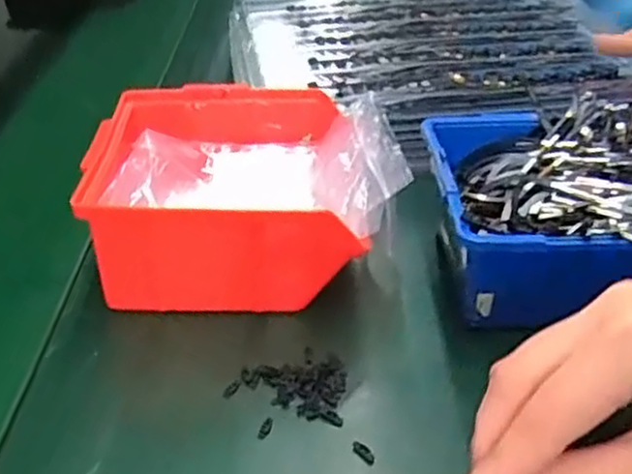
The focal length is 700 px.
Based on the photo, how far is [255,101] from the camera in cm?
39.8

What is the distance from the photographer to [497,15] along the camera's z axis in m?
0.54

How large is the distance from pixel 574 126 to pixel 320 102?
0.14 metres

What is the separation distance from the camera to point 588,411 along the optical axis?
22.7 centimetres

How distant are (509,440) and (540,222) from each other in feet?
0.40

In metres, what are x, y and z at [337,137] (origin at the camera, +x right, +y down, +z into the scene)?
(0.012, -0.058, 0.411)

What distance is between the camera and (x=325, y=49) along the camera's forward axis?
1.668 ft

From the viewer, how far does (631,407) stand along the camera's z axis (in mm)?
225

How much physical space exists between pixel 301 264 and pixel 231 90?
13.0cm

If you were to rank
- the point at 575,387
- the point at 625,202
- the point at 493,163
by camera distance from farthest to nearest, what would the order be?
the point at 493,163 > the point at 625,202 > the point at 575,387

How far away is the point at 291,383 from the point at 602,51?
0.994 feet

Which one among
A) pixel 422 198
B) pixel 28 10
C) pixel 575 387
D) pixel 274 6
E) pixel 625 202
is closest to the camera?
pixel 575 387

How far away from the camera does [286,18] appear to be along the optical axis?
551 millimetres

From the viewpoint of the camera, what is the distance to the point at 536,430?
23.1cm

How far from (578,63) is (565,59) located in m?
0.01

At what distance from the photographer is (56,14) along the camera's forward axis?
78.4cm

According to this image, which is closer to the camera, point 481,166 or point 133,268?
point 133,268

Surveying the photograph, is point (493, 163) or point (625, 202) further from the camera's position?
point (493, 163)

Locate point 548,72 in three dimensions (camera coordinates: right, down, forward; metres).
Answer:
(0.148, -0.105, 0.455)

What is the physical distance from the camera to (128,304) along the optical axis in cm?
34.0

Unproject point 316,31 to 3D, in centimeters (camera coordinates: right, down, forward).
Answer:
(0.0, -15.6, 53.2)

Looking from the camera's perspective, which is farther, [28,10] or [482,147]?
[28,10]

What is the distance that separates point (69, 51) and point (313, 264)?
622 mm
